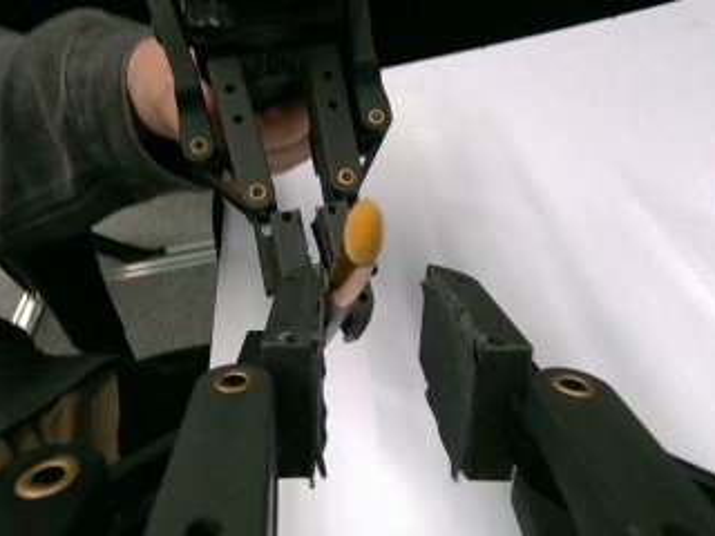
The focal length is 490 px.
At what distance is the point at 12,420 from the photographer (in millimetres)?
328

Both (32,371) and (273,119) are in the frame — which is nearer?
(273,119)

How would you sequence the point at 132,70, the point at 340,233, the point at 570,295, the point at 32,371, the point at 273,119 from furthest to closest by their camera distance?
1. the point at 32,371
2. the point at 570,295
3. the point at 132,70
4. the point at 273,119
5. the point at 340,233

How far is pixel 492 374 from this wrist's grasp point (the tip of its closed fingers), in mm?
44

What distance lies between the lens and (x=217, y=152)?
6.19 inches

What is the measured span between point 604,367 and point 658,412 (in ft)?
0.094

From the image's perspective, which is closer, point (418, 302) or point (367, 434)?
point (367, 434)

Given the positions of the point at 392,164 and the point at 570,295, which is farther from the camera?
the point at 392,164

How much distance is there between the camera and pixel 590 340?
255 mm

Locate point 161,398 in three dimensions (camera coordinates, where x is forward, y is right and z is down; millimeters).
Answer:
(423, -175, 117)

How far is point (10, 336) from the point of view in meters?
0.404

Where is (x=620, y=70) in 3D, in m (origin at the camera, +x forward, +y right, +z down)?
(0.414, 0.216, -0.164)

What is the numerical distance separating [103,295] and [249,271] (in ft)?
0.953

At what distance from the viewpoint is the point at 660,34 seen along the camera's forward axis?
0.439 m

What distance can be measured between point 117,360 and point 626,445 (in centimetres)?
45.6

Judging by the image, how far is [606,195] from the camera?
1.061 feet

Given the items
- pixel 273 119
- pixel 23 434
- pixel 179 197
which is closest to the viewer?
pixel 273 119

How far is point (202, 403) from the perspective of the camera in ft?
0.207

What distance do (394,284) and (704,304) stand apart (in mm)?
161

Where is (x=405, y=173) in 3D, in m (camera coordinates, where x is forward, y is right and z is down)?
(0.372, 0.036, -0.072)

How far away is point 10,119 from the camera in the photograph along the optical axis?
0.253 metres

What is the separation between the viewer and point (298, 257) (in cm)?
14.8

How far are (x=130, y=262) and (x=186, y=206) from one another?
9.45 inches

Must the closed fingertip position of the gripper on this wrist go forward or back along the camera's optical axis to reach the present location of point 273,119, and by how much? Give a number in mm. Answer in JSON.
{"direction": "forward", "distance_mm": 85}

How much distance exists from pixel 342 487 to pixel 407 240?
0.531ft

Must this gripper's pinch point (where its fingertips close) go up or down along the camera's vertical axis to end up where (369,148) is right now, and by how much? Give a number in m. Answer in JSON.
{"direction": "up", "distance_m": 0.049}

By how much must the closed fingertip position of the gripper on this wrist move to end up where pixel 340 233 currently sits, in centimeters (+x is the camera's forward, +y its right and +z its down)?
(3.9, -0.7, -1.7)
